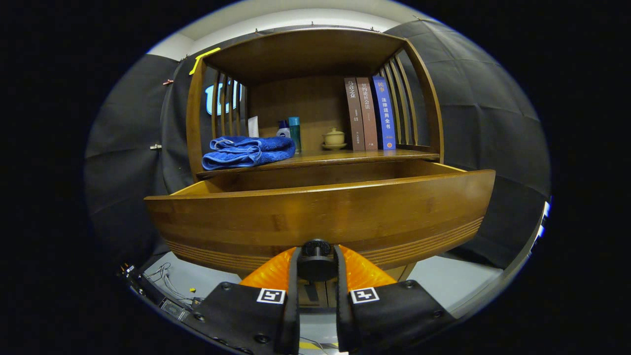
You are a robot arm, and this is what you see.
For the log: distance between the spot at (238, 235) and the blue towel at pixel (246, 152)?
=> Approx. 20.0cm.
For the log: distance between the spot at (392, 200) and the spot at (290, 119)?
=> Approx. 47.1cm.
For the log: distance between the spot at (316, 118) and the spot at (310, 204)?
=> Approx. 52.9cm.
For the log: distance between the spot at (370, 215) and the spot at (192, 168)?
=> Approx. 36.1cm.
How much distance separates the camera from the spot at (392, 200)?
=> Approx. 14.3cm.
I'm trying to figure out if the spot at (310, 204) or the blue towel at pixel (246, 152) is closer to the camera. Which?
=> The spot at (310, 204).
